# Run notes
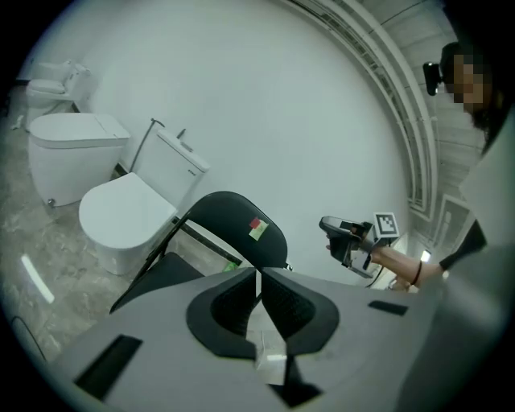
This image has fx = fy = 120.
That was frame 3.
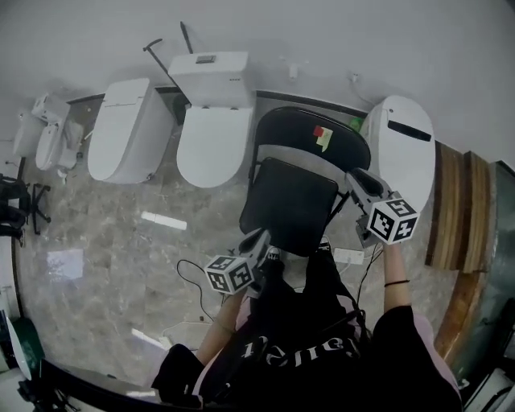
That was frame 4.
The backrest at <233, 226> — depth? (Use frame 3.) 0.46 meters
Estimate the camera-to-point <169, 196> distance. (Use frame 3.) 0.63 meters
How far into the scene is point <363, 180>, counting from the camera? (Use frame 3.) 1.10 meters
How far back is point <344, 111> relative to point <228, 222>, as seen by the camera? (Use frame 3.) 0.38 meters
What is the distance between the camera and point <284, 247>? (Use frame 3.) 0.50 meters
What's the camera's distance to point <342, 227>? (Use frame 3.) 0.27 meters
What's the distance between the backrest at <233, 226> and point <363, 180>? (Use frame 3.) 1.46 meters
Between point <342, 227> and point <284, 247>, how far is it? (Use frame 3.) 0.29 meters
